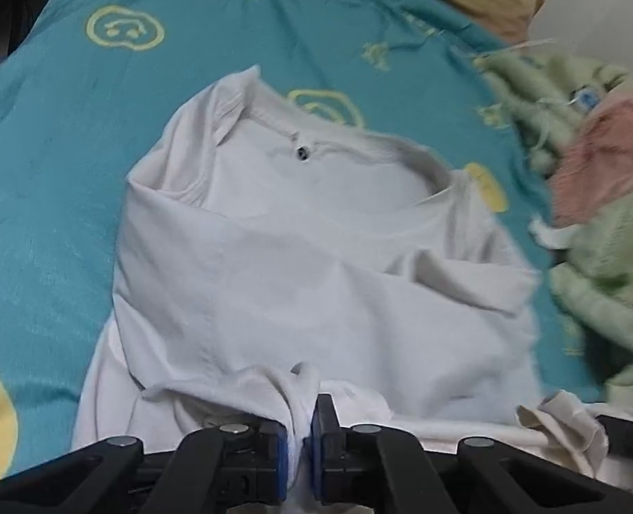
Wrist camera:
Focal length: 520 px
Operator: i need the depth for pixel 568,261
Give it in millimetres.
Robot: approx. 553 millimetres
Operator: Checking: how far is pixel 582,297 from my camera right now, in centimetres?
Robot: approx. 51.0 centimetres
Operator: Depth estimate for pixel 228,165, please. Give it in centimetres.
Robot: approx. 38.1 centimetres
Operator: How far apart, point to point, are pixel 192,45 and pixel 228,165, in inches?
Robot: approx. 7.3 inches
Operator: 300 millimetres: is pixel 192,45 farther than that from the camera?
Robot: yes
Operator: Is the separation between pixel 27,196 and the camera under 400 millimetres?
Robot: yes
